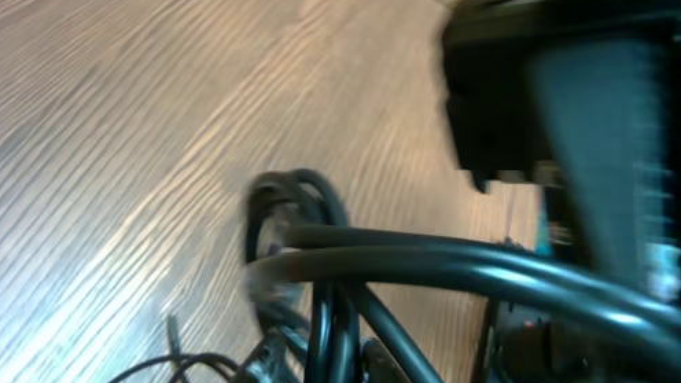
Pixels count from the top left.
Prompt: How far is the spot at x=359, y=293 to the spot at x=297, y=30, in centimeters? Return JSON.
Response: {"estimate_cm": 55.2}

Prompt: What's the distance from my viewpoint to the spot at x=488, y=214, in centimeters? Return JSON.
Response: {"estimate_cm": 58.1}

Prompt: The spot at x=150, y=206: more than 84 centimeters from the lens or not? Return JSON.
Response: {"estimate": false}

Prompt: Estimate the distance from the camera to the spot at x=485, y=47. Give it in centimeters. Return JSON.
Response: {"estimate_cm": 10.3}

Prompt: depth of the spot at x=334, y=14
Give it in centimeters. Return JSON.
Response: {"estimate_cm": 63.6}

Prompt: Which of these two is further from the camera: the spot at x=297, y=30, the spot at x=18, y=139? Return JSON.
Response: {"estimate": "spot at x=297, y=30"}

